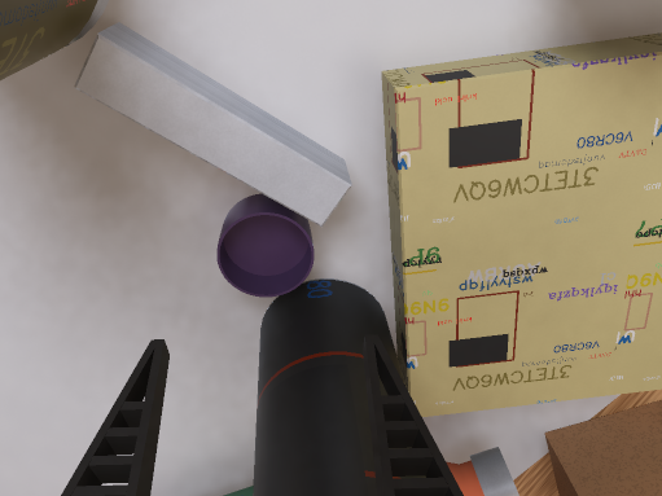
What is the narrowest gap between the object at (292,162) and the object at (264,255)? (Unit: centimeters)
Approximately 0.6 cm.
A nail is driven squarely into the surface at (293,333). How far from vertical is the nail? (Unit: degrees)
Approximately 90 degrees.
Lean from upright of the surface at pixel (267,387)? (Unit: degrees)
Approximately 0 degrees.
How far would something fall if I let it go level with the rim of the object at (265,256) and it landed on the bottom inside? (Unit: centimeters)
Approximately 1.3 cm.
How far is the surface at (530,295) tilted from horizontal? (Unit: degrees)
Approximately 0 degrees.
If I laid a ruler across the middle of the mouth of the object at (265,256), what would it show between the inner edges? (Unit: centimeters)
Approximately 3.3 cm.
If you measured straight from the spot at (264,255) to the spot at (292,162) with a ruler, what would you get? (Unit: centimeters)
Approximately 5.1 cm.
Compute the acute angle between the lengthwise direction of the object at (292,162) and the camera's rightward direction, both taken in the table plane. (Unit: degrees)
Approximately 34 degrees.
